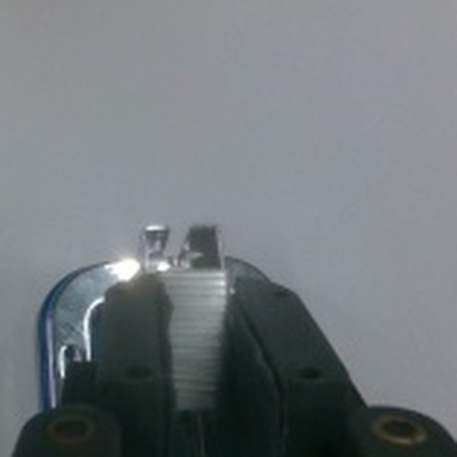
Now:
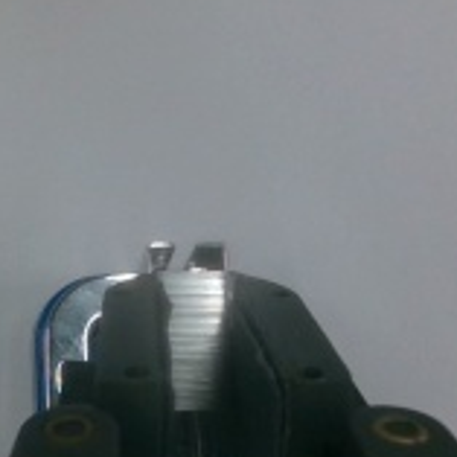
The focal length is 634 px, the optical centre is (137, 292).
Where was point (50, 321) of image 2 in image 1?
[52, 311]
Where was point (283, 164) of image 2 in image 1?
[277, 157]
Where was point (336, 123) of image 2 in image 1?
[327, 117]
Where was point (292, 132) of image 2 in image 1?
[285, 126]
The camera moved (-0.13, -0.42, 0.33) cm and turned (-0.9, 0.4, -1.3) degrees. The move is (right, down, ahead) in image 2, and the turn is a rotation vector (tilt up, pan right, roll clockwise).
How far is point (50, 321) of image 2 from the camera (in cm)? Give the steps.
Match in image 1: (52, 311)
Lens distortion: small
Without the rotation = (52, 311) rotated by (0.9, -0.4, 1.3) degrees = (47, 299)
Shift in y = 299 − 321 = -22 px
Pixels from centre = 299 − 292 = 7 px
Depth = (focal length × move down − pixels from centre × move ahead) / shift = (634 × (-0.42) − 7 × 0.33) / (-22) = (-266.28 − 2.31) / (-22) = -268.59 / (-22) = 12.2 cm
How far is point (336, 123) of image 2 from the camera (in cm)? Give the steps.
Match in image 1: (327, 117)
Lens distortion: small
Without the rotation = (327, 117) rotated by (0.9, -0.4, 1.3) degrees = (327, 111)
Shift in y = 111 − 123 = -12 px
Pixels from centre = 111 − 292 = -181 px
Depth = (focal length × move down − pixels from centre × move ahead) / shift = (634 × (-0.42) − (-181) × 0.33) / (-12) = (-266.28 − (-59.73)) / (-12) = -206.55 / (-12) = 17.2 cm
